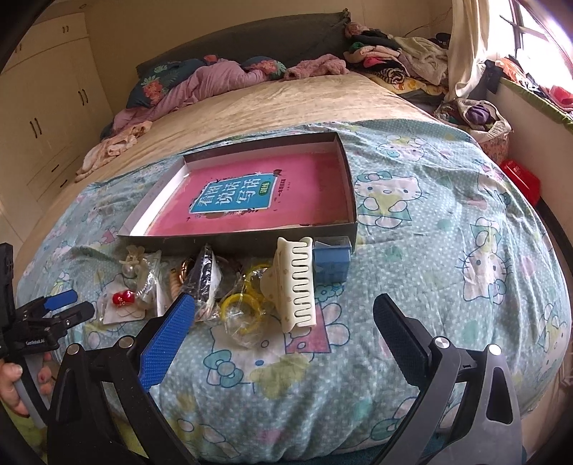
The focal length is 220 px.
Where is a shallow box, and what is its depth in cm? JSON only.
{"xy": [237, 197], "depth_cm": 30.0}
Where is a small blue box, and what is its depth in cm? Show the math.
Location: (331, 252)
Edges: (313, 261), (350, 259)
Size in the image = sqrt((350 - 313)^2 + (261 - 259)^2) = 37 px
Physical size: about 3.0 cm
Depth = focal length * physical size / size in the image = 220 * 3.0 / 37 = 17.8 cm
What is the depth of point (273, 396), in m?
0.135
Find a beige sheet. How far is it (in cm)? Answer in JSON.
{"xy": [349, 97], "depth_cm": 67.0}
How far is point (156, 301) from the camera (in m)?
0.187
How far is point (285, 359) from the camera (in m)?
0.154
